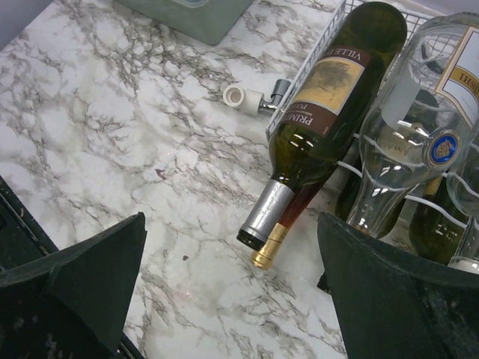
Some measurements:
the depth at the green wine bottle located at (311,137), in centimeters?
About 27.4 centimeters
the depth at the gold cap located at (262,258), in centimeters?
About 37.9 centimeters
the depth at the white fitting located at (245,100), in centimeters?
About 45.5 centimeters
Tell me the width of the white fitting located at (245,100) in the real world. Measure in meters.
About 0.033 meters
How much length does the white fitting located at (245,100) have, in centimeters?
About 5.9 centimeters
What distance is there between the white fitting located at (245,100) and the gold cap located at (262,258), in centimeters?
About 23.8 centimeters
